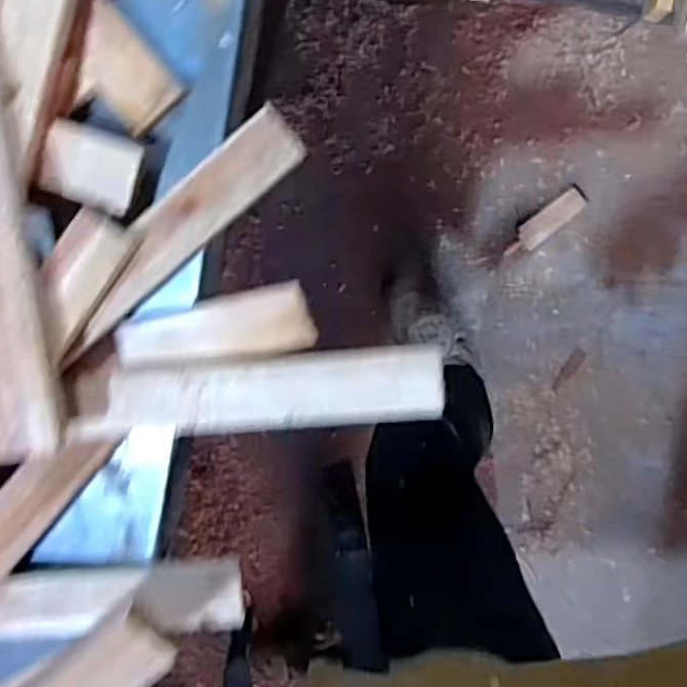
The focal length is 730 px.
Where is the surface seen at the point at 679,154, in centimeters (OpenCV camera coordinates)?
(52.6, -29.8, 111.1)

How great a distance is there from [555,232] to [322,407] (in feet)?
2.60

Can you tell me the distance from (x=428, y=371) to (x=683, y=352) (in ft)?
2.84

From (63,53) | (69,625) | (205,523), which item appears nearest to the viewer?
(63,53)

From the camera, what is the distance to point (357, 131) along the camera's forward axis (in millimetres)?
1146

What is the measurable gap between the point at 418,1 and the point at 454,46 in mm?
90

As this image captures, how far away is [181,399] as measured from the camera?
485 millimetres

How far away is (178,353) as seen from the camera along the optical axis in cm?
48.6

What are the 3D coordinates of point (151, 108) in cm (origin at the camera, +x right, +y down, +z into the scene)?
(-12.6, -15.5, 46.5)

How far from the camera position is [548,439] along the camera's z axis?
1.24 meters

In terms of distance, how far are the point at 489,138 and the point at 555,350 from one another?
0.36 m

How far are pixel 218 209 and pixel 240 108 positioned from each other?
7.6 cm

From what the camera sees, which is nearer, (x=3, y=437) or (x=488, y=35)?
(x=3, y=437)

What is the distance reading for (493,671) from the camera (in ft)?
1.05

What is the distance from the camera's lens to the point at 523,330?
1198 millimetres

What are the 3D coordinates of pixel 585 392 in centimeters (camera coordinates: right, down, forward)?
(39.8, 7.6, 121.0)

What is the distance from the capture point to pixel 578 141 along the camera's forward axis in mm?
1115

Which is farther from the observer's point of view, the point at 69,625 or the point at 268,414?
the point at 69,625

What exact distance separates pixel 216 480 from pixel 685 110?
98.7 cm

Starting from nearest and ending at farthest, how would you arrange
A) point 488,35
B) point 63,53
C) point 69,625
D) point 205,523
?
point 63,53 < point 69,625 < point 488,35 < point 205,523

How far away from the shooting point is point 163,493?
1.779 ft

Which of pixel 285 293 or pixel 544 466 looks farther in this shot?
pixel 544 466

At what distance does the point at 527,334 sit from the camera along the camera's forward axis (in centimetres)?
119.9
